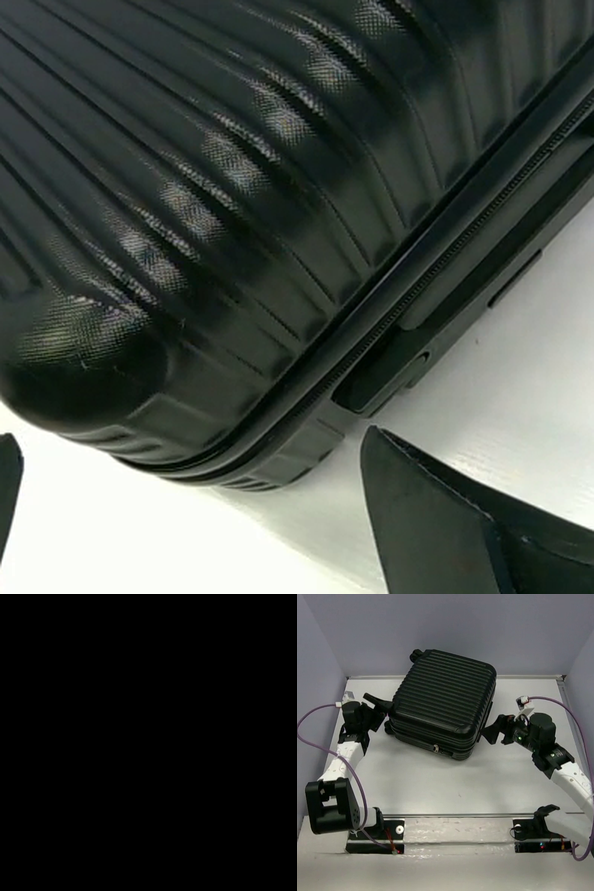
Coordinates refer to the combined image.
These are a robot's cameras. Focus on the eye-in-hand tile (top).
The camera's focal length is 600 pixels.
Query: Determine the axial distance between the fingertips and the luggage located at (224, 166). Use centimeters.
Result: Looks like 7.9 centimeters.
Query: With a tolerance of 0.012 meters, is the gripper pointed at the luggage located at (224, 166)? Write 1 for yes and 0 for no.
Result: 0
